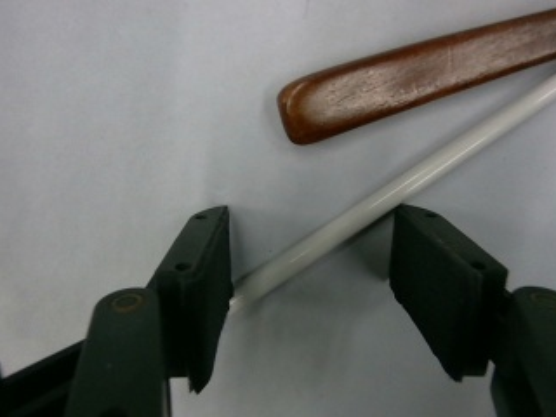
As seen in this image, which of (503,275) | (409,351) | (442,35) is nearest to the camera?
(503,275)

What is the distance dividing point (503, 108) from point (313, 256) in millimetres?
63

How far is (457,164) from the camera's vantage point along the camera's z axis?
0.10m

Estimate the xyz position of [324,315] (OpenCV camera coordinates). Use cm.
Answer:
(1.4, 3.1, 11.1)

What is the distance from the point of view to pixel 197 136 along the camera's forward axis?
3.91 inches

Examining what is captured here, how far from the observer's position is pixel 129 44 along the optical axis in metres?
0.09

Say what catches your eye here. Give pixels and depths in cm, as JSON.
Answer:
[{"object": "thin white chopstick", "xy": [398, 186], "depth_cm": 10.2}, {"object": "brown wooden spoon handle", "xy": [435, 73], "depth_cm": 9.3}]

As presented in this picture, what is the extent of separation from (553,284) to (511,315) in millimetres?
61

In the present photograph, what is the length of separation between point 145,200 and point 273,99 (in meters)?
0.04

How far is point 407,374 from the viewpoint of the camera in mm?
115

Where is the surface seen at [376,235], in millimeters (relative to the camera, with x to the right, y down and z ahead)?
(27, 8, 105)

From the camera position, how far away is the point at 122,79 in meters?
0.10

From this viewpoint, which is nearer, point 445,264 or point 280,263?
point 445,264

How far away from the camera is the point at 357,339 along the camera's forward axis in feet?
0.37

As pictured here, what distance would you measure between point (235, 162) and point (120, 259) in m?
0.04

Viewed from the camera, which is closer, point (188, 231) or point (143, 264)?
point (188, 231)

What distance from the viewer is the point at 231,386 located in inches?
4.59

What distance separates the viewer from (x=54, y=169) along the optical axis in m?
0.10
